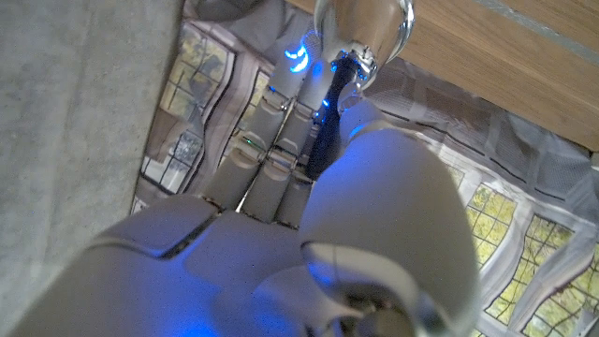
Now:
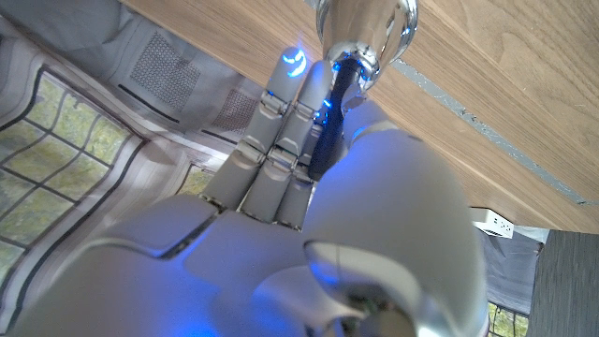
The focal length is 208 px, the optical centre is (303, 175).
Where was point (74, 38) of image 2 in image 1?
[265, 41]
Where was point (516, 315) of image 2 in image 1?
out of view
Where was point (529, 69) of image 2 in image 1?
out of view
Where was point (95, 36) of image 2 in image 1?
[273, 34]
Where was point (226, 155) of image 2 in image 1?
hidden
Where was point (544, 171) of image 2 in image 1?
out of view
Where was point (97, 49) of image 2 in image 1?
[275, 44]
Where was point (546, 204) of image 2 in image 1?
out of view
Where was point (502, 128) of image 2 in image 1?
out of view
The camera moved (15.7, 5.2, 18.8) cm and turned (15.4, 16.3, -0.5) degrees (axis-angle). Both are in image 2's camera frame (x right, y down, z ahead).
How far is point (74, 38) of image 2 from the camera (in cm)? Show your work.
Match in image 1: (265, 41)
Lens distortion: small, but non-square pixels can throw off triangulation
Depth by eye ≈ 37.8 cm
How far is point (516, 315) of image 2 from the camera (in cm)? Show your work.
Match in image 1: out of view, so can't triangulate
Depth by eye ≈ 67.4 cm
